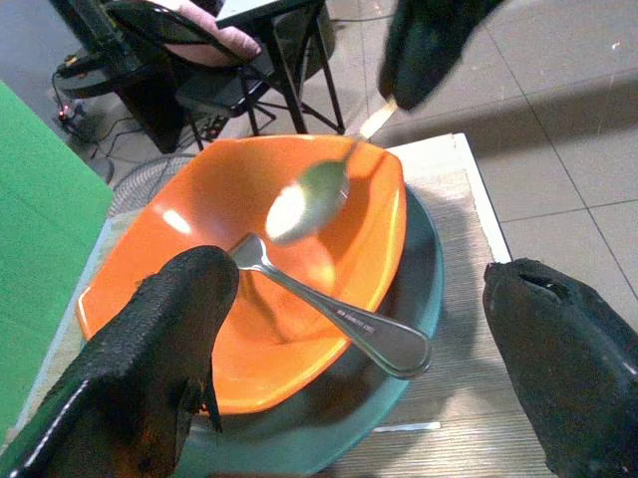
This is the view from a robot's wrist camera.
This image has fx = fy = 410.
distance from the surface at (260, 281) to the surface at (616, 353)? Report lengths in inches. No need to be exact. Write numbers in words.
=> Nine inches
distance from the surface at (261, 140) to the surface at (566, 450)? Report lengths in inches. No need to be exact. Write numbers in words.
=> Ten inches
distance from the surface at (587, 418) to the surface at (613, 242)? Report lengths in inches. No need to be exact. Write numbers in words.
=> Forty-two inches
Estimate the camera's range to the surface at (167, 317). Report lengths in inches. No need to be exact. Write numbers in words.
=> Three inches
Of the surface at (613, 242) and the surface at (260, 281), which one is farther from the camera?
=> The surface at (613, 242)
Please report the distance between the lens and the surface at (566, 450). Report lengths in inches. No need to be exact. Write numbers in words.
=> Three inches
